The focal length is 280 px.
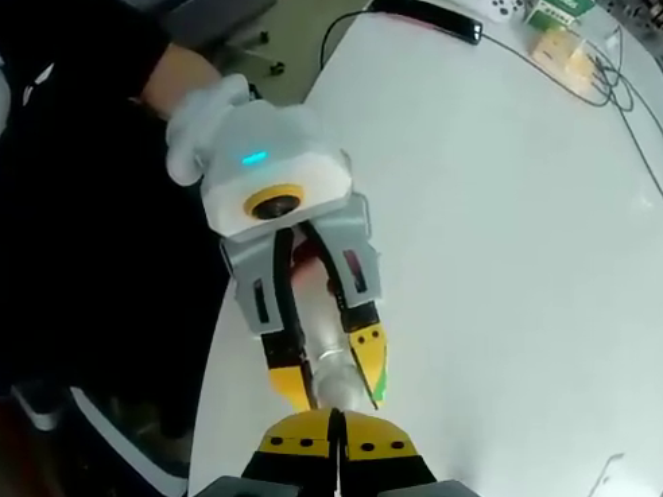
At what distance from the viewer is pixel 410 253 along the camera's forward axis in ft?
0.772

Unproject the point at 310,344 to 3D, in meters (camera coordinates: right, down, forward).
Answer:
(-0.017, 0.077, 0.223)

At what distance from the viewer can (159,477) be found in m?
0.229

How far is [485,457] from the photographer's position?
197 mm

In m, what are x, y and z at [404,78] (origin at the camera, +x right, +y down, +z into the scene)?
(0.077, -0.191, 0.271)

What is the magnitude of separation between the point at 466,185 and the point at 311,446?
0.253 m

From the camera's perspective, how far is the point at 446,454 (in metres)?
0.200

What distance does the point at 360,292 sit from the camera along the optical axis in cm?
16.2

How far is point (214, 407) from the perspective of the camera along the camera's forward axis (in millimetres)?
210

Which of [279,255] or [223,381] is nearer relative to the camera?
[279,255]

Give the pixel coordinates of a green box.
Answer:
(569, 3)

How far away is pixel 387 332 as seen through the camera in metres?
0.224

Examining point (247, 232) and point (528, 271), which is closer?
point (247, 232)

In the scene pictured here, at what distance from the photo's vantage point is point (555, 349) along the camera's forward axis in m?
0.217

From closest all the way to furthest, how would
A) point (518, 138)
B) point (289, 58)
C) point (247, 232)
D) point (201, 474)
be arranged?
1. point (247, 232)
2. point (201, 474)
3. point (518, 138)
4. point (289, 58)

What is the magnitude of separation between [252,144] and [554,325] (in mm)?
308

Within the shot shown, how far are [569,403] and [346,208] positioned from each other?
0.326 metres

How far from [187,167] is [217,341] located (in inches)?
6.21
